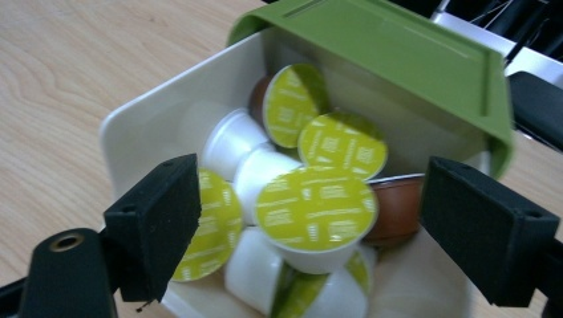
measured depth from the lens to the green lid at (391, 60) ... 0.16 m
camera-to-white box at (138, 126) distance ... 0.12 m
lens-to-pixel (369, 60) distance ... 0.15 m
